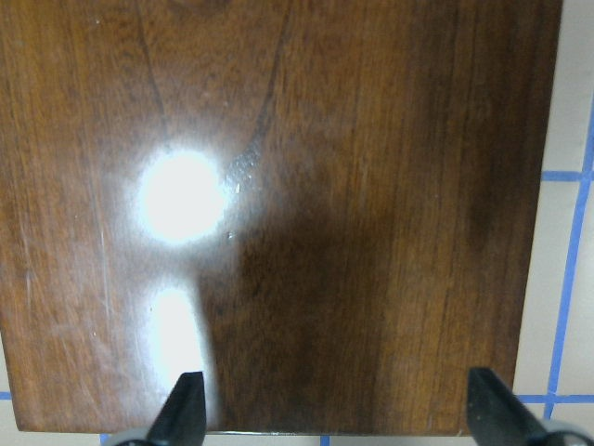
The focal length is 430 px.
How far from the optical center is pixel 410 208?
0.634ft

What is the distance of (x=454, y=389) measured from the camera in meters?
0.214

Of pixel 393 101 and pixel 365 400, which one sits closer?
pixel 393 101

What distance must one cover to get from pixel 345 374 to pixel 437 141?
0.388 feet

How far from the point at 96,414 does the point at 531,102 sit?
251 millimetres

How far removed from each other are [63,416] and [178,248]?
109 mm

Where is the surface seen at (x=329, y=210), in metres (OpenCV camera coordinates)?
(0.011, -0.005, 0.193)

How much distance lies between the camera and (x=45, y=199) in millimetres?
192

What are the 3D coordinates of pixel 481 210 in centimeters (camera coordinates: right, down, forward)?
(7.9, -0.5, 19.4)

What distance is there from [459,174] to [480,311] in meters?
0.067

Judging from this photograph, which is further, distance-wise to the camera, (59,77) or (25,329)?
(25,329)

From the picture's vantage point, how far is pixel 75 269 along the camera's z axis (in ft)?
0.654

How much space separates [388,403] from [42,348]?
0.171 m

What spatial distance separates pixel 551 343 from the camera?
0.475 meters

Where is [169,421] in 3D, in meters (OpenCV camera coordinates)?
(-0.035, 0.052, 0.113)

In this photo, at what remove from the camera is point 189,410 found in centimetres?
12.2

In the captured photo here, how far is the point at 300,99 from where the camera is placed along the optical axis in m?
0.183

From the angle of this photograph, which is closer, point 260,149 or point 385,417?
point 260,149

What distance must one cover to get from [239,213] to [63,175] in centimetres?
7.8

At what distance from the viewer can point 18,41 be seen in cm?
17.7

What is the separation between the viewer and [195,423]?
12.7cm
